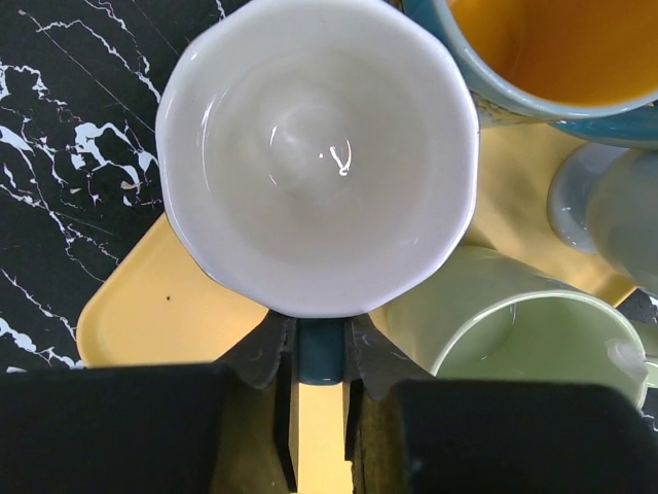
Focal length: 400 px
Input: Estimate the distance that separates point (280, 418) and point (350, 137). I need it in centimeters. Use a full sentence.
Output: In the real scene, point (280, 418) and point (350, 137) are separated by 7.4 centimeters, point to point.
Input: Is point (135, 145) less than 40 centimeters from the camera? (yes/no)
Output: Yes
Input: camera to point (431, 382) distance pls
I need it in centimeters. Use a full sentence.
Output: Looking through the camera, point (431, 382) is about 4.1 centimeters away.
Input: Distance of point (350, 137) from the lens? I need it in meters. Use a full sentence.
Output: Seen from the camera, point (350, 137) lies at a depth of 0.111 meters.
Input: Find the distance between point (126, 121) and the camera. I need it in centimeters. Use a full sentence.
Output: From where the picture was taken, point (126, 121) is about 20.2 centimeters away.
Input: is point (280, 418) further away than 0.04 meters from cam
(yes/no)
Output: Yes
